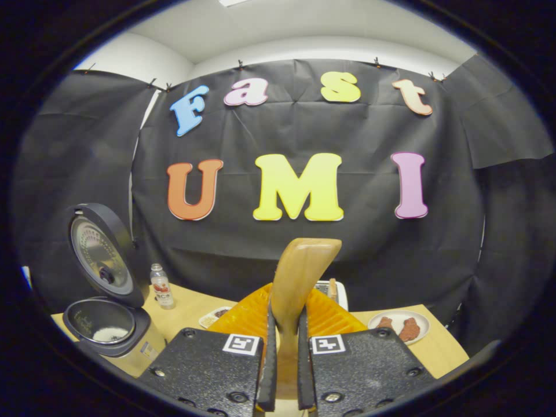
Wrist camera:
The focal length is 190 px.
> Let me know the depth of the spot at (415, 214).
About 579 mm.
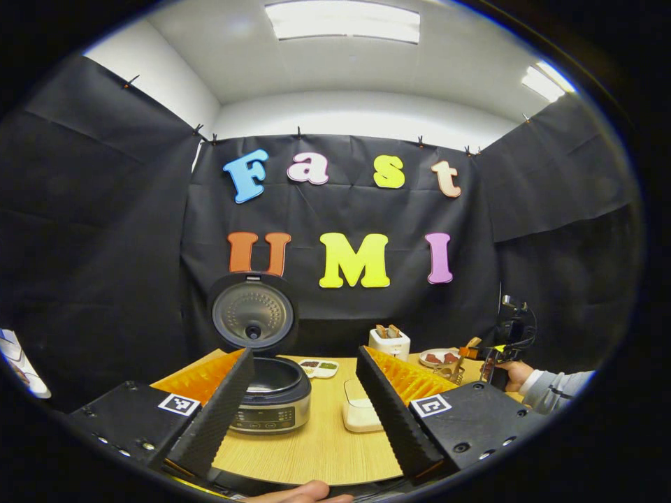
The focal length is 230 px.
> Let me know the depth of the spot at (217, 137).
About 1116 mm.
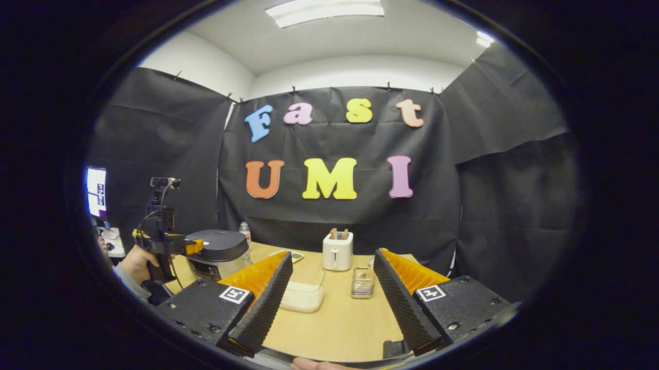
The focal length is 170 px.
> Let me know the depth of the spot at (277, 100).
About 1164 mm.
